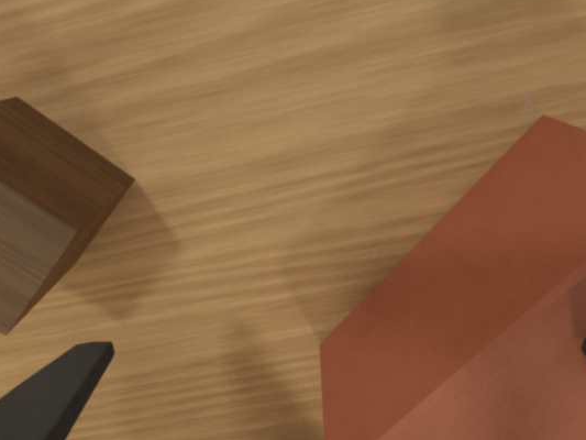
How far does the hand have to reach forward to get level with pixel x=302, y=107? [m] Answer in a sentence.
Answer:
For the fingertips to be even with pixel x=302, y=107, the arm must advance 0.06 m.
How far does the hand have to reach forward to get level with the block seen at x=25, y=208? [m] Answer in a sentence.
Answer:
For the fingertips to be even with the block seen at x=25, y=208, the arm must advance 0.02 m.
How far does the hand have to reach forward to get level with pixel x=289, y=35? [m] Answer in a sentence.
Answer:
For the fingertips to be even with pixel x=289, y=35, the arm must advance 0.06 m.
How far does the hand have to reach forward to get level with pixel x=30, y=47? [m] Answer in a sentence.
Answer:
For the fingertips to be even with pixel x=30, y=47, the arm must advance 0.06 m.
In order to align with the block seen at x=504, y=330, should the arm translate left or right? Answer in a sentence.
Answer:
The block seen at x=504, y=330 is positioned to the gripper's right.
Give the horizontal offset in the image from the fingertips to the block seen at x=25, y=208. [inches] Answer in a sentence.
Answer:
The lateral offset of the block seen at x=25, y=208 from the gripper fingertips is 3 in to the left.
